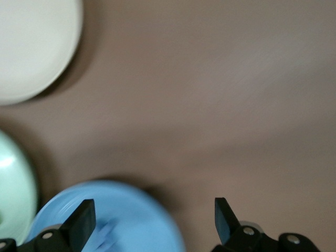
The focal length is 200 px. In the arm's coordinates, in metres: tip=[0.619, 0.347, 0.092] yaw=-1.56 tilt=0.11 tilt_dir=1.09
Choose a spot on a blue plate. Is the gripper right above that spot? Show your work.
Blue plate: at (131, 225)
Spot straight below the gripper: (167, 167)
Error right in the image ≈ -0.048 m
Error up in the image ≈ -0.075 m
Image right, in the arm's axes = (cos(yaw), sin(yaw)) = (cos(-1.56), sin(-1.56)) = (0.011, -1.000)
Image up, in the arm's axes = (-sin(yaw), cos(yaw)) = (1.000, 0.011)
Move = error right × image right + error up × image up = -0.048 × (0.011, -1.000) + (-0.075) × (1.000, 0.011) = (-0.076, 0.047) m
Target = tip + move = (0.619, 0.347) + (-0.076, 0.047) = (0.543, 0.394) m
Length of the move = √((-0.076)² + 0.047²) = 0.089 m
Lined up (within 0.02 m)? 0.089 ≥ 0.02, so no
